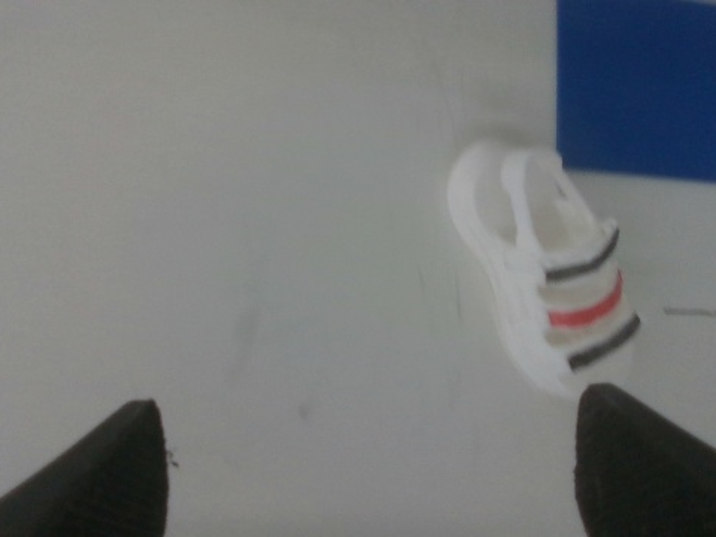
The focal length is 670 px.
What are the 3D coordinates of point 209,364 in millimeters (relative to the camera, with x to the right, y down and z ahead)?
(-63, 41, 287)

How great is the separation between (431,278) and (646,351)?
11.5 centimetres

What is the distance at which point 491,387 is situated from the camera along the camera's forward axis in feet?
1.022

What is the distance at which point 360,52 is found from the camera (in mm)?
316

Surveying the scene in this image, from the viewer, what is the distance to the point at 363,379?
0.981ft

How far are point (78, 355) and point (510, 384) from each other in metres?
0.189

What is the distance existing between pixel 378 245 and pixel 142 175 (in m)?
0.107

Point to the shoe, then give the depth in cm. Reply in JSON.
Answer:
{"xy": [549, 276], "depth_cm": 28.5}

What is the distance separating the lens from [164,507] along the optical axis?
11.7cm

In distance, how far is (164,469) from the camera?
0.116m

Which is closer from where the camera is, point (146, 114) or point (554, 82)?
point (146, 114)

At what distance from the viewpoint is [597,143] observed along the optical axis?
0.337m

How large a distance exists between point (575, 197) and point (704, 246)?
0.093 m

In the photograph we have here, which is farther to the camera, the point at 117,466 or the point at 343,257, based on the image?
the point at 343,257

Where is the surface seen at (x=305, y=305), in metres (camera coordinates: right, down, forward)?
(-0.023, 0.016, 0.297)

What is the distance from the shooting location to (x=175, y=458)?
0.919ft

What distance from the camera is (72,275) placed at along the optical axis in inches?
10.98

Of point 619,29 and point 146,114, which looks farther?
point 619,29
